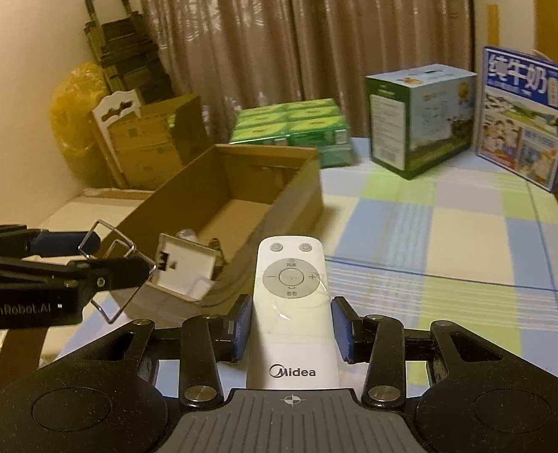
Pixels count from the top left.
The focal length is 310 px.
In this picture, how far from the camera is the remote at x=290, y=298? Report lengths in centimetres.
14.6 cm
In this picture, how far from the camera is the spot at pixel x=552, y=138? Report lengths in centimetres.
44.4 cm
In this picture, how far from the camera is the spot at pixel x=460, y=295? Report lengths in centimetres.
37.9 cm
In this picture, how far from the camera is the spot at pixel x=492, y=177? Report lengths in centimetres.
58.0 cm
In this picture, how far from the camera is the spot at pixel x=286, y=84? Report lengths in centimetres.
164.4 cm
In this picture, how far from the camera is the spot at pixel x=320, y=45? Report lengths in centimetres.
138.1 cm
